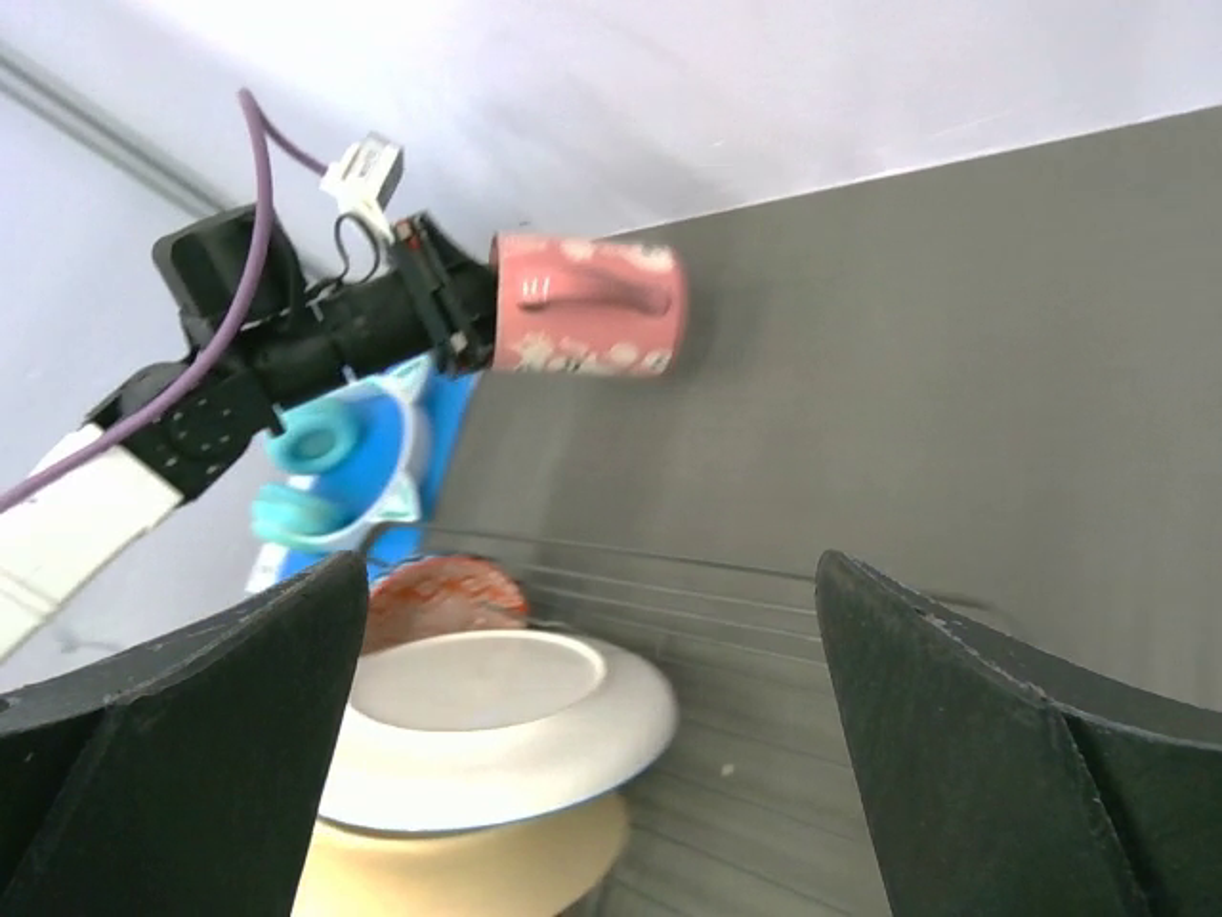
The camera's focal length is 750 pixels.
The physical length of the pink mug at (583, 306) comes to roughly 4.5 in.
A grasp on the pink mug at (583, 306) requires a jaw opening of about 3.1 in.
